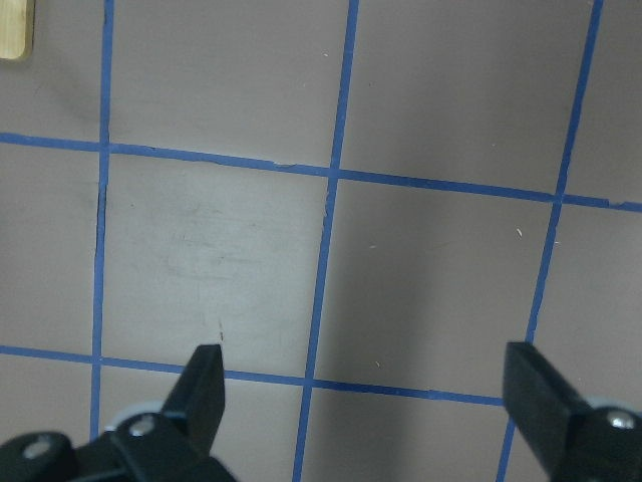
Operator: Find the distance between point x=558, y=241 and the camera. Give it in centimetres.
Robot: 50.4 centimetres.
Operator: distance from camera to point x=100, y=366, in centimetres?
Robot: 52.6 centimetres.
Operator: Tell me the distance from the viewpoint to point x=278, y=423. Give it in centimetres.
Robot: 54.0 centimetres.
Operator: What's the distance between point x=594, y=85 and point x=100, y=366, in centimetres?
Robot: 60.7 centimetres.
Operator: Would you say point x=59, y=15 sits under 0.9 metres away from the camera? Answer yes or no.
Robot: Yes.
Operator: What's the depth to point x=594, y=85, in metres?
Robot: 0.476 metres.
